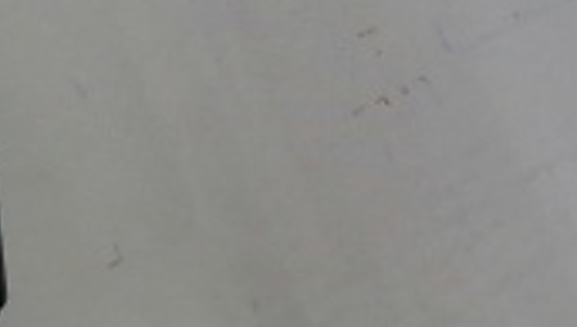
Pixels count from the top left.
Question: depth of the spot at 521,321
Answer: 28.6 centimeters

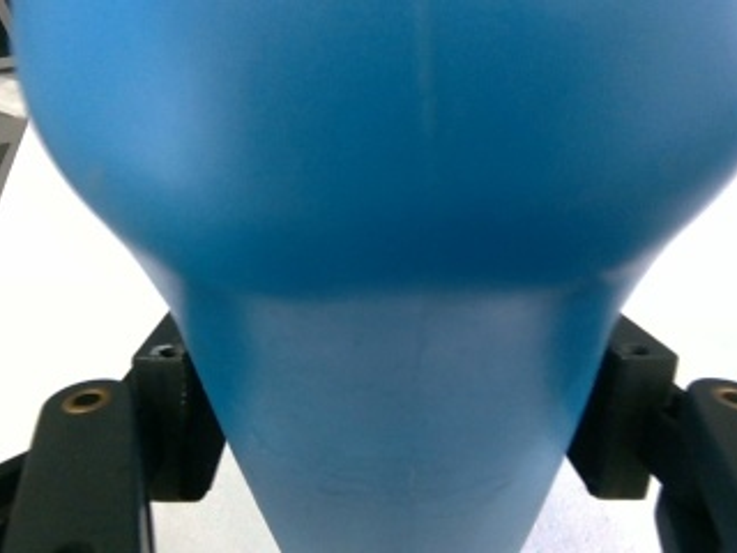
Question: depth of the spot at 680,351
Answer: 19.6 centimeters

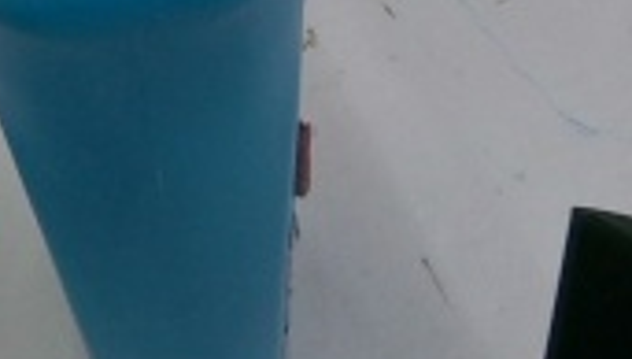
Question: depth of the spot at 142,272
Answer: 11.3 centimeters

